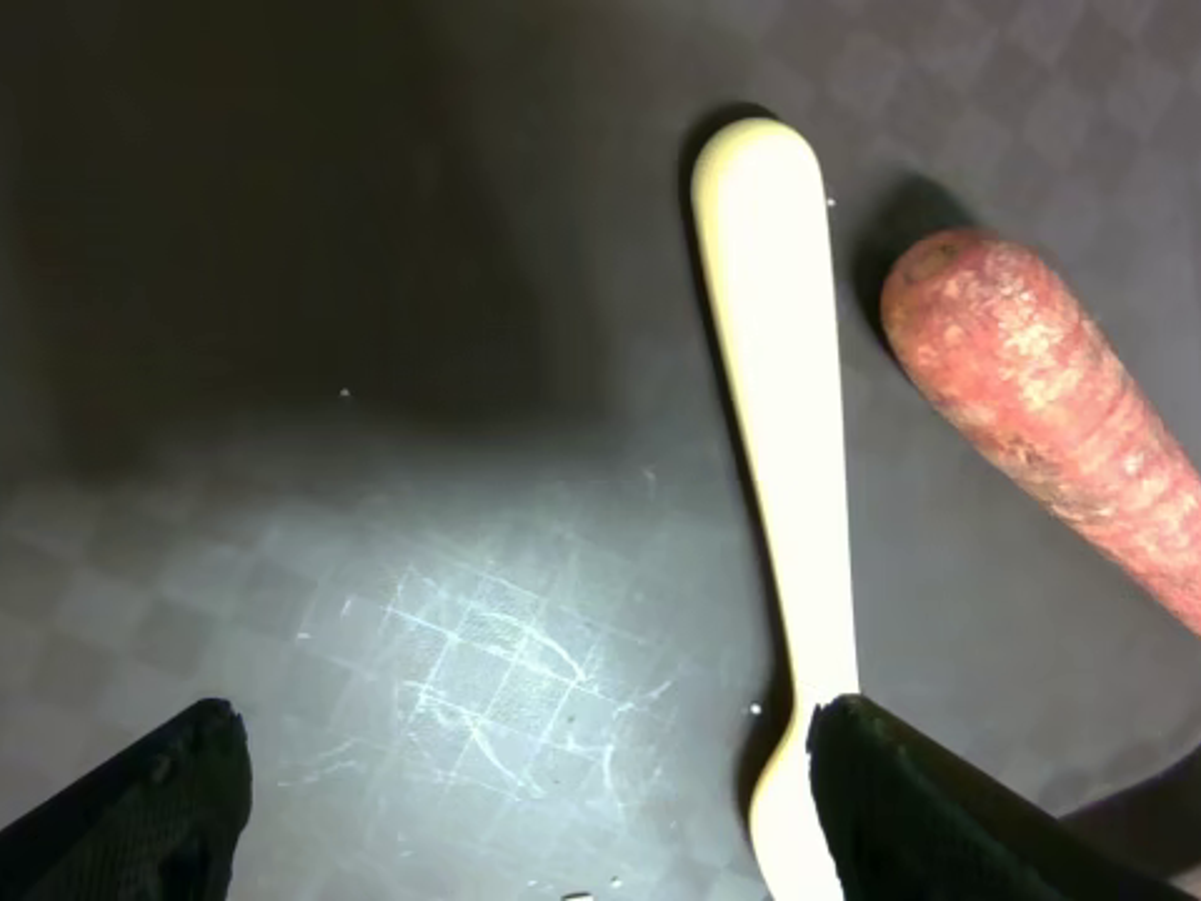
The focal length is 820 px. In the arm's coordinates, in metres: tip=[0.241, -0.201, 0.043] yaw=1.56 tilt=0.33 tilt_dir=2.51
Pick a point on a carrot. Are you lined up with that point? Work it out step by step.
Carrot: at (999, 346)
Where the gripper would land: (462, 587)
Gap right in the picture ≈ 0.080 m
Gap up in the picture ≈ 0.044 m
Picture right, in the arm's axes = (cos(yaw), sin(yaw)) = (cos(1.56), sin(1.56)) = (0.011, 1.000)
Picture up, in the arm's axes = (-sin(yaw), cos(yaw)) = (-1.000, 0.011)
Move = gap right * picture right + gap up * picture up = 0.080 * (0.011, 1.000) + 0.044 * (-1.000, 0.011) = (-0.043, 0.080) m
Goal = tip + move = (0.241, -0.201) + (-0.043, 0.080) = (0.198, -0.121) m
Length of the move = sqrt((-0.043)^2 + 0.080^2) = 0.091 m
Lined up (within 0.02 m)? 0.091 >= 0.02, so no
